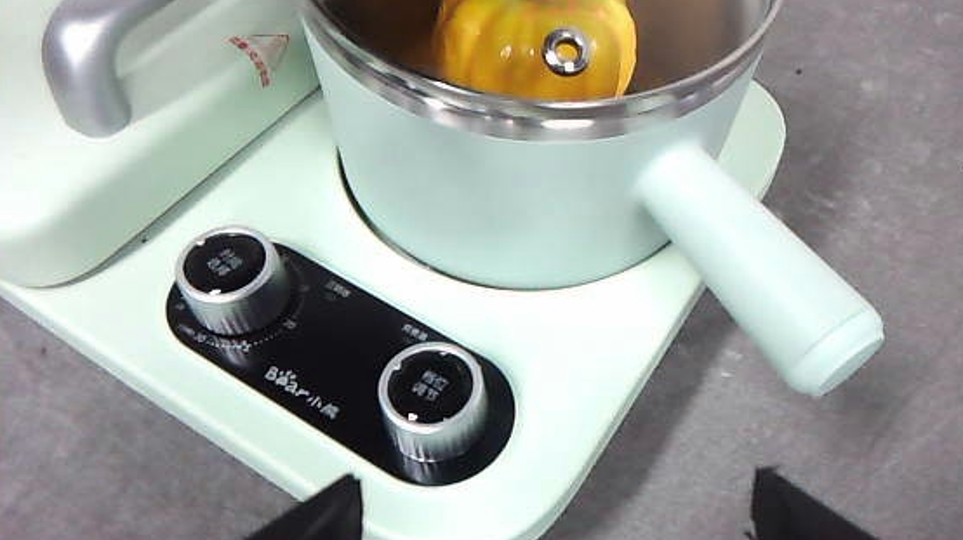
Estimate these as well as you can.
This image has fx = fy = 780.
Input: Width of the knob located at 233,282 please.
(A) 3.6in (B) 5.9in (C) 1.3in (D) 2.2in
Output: C
